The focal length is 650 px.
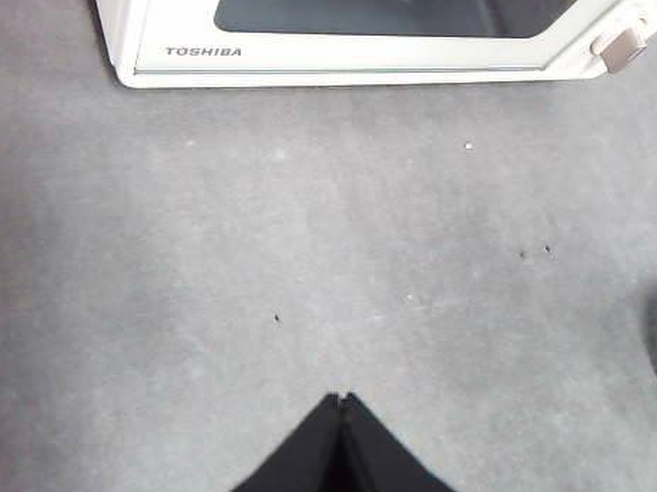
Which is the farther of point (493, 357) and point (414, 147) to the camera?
point (414, 147)

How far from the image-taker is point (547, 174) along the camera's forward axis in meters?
0.494

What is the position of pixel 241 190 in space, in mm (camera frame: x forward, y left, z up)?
(390, 52, 33)

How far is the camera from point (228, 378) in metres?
0.346

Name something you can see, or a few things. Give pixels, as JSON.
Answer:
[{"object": "oven", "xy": [414, 12]}]

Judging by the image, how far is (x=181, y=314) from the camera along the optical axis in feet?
1.144

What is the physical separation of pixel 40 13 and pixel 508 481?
38.8 cm

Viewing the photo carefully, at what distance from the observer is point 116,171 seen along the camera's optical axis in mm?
364

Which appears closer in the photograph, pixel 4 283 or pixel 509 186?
pixel 4 283

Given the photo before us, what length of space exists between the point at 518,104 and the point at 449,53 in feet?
0.343

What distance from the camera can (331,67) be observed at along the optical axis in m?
0.400

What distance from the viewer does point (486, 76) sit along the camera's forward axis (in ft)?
1.547

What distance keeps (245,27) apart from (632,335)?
13.56 inches

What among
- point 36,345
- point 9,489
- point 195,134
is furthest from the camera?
point 195,134

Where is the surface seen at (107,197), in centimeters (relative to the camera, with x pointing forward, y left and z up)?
(35.7, 12.0, 2.6)

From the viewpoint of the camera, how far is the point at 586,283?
1.546ft

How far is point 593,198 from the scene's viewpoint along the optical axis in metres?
0.504

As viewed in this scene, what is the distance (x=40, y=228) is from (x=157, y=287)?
0.065 m
